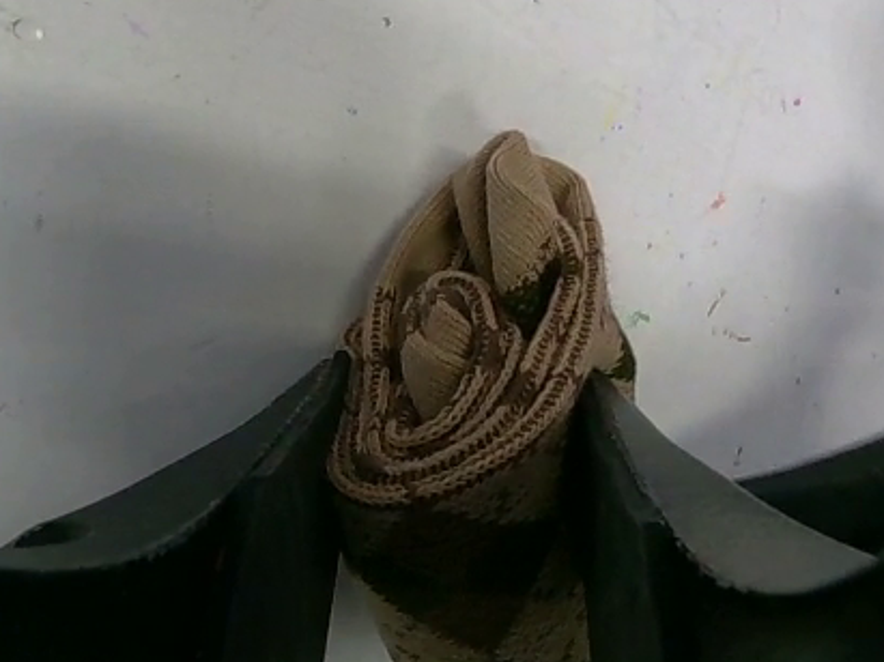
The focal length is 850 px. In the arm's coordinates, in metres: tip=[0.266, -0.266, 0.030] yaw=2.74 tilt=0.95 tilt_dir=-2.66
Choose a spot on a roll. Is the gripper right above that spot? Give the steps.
Roll: at (469, 342)
Going straight down, the gripper lands at: (395, 355)
Offset right in the picture ≈ -0.007 m, after correcting for the viewing angle (in raw pixels, the point is right of the landing spot)
Offset up in the picture ≈ 0.010 m
Picture right, in the arm's axes = (cos(yaw), sin(yaw)) = (cos(2.74), sin(2.74)) = (-0.920, 0.391)
Picture up, in the arm's axes = (-sin(yaw), cos(yaw)) = (-0.391, -0.920)
Move = offset right × picture right + offset up × picture up = -0.007 × (-0.920, 0.391) + 0.010 × (-0.391, -0.920) = (0.003, -0.012) m
New position = tip + move = (0.266, -0.266) + (0.003, -0.012) = (0.269, -0.278) m
Length of the move = √(0.003² + (-0.012)²) = 0.012 m
Lined up (within 0.02 m)? 0.012 < 0.02, so yes
